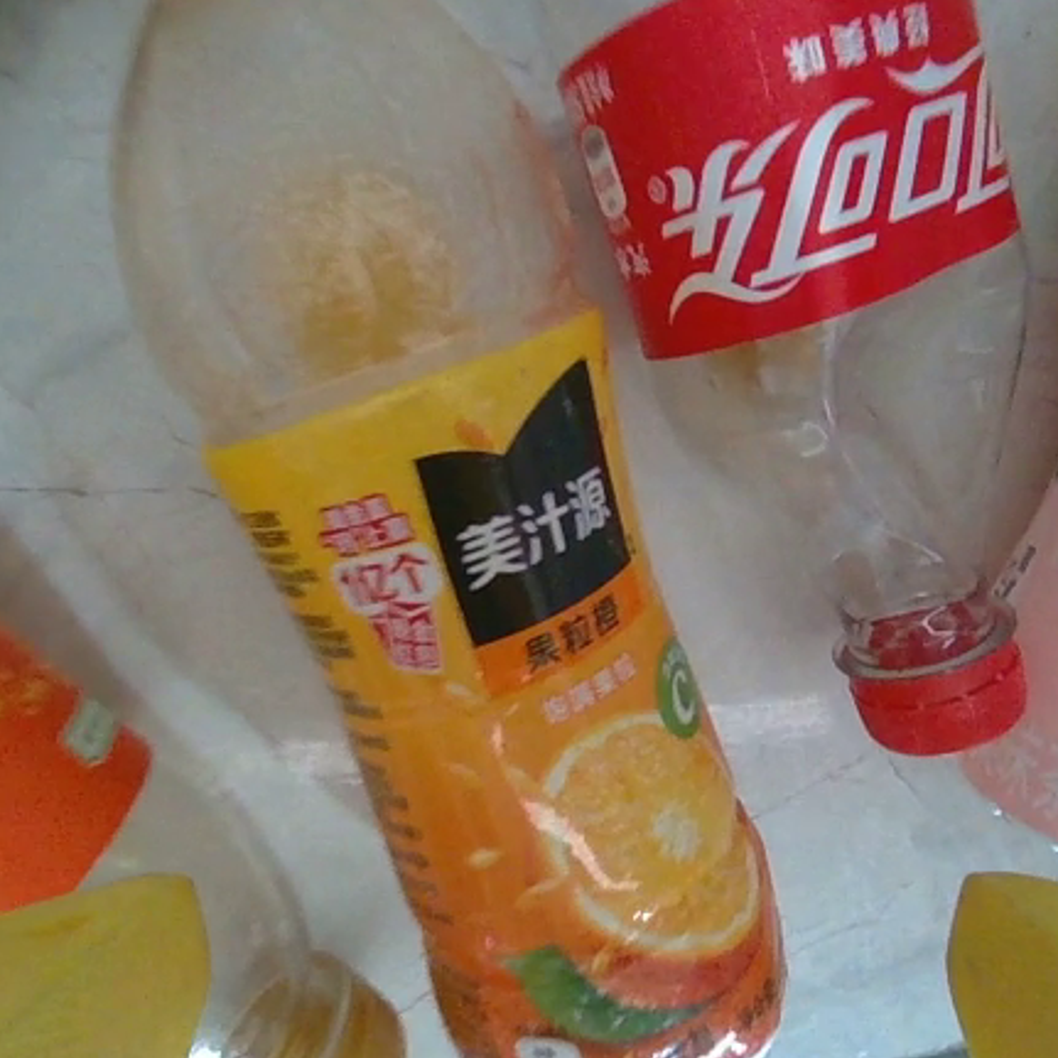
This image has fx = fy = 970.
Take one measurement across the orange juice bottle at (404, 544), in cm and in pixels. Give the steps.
Actual span ~ 5.2 cm
Opposite edges: (283, 593), (622, 458)
Span in pixels = sqrt((622 - 283)**2 + (593 - 458)**2) = 365 px
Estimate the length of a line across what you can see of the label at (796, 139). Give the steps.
Actual span ~ 5.8 cm
Opposite edges: (600, 202), (988, 78)
Span in pixels = sqrt((988 - 600)**2 + (202 - 78)**2) = 407 px
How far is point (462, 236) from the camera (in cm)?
12.3
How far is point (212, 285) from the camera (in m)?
0.117
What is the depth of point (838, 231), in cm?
12.7
